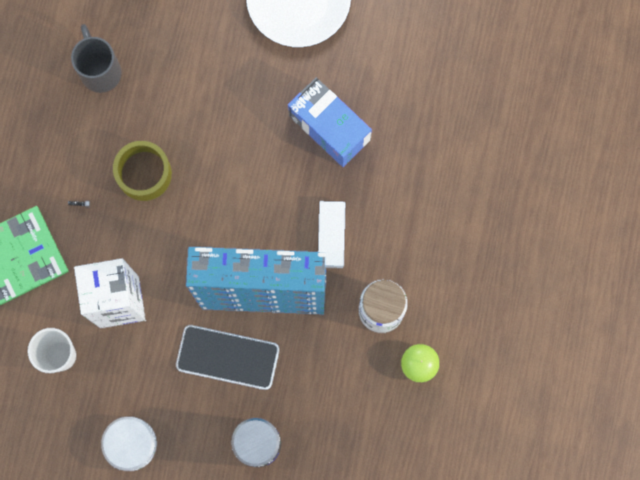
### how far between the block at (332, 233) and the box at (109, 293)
0.40 m.

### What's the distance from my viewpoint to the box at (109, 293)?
2.21 m.

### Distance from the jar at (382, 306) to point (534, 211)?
0.33 m.

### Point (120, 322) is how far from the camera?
2.37 m.

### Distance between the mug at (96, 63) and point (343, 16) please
0.42 m.

